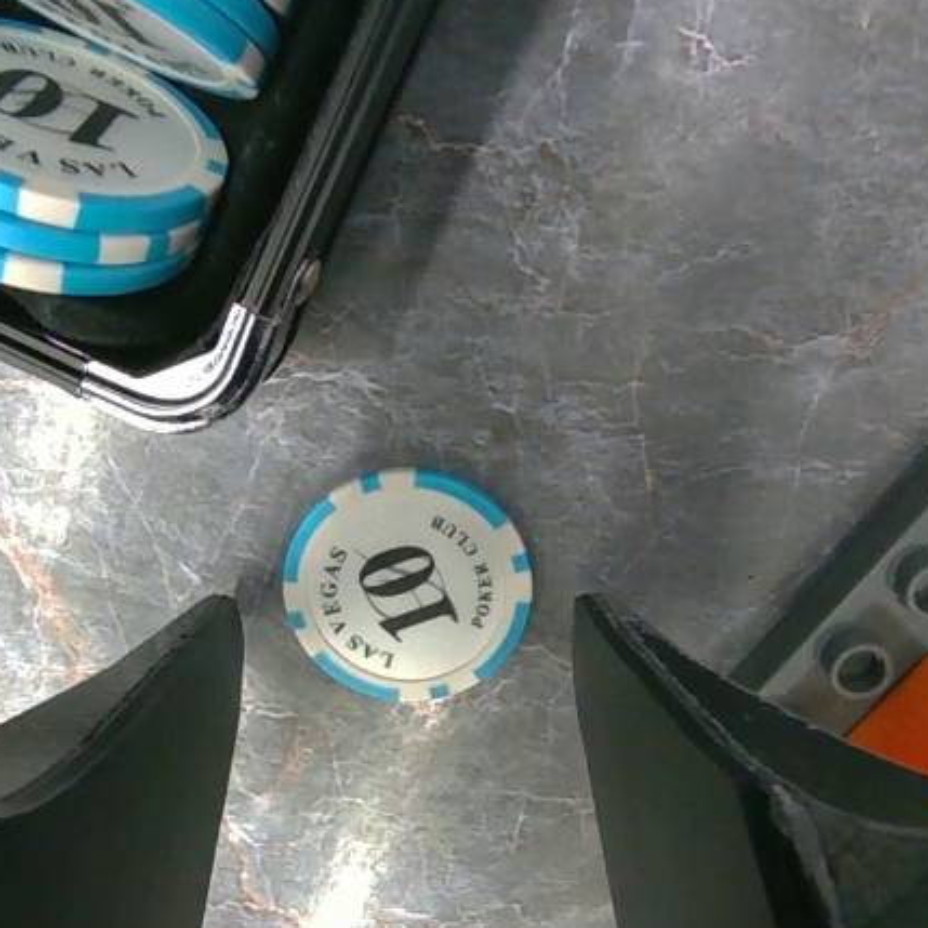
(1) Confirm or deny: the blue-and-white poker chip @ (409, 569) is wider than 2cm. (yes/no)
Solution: yes
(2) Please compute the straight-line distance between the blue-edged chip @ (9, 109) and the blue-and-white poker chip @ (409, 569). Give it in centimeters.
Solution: 8.5cm
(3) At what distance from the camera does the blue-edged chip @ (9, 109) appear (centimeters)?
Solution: 10.0cm
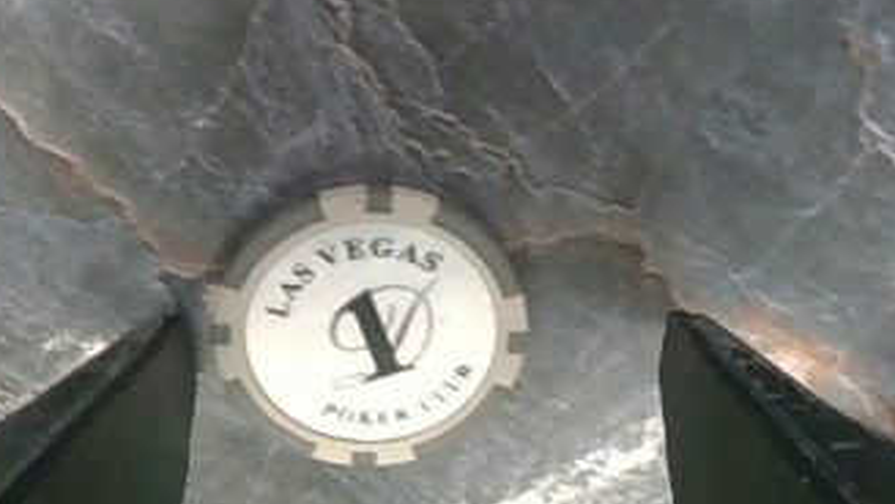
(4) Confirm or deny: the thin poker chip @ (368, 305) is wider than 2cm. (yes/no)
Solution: yes
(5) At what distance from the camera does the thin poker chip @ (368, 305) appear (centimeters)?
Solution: 14.8cm
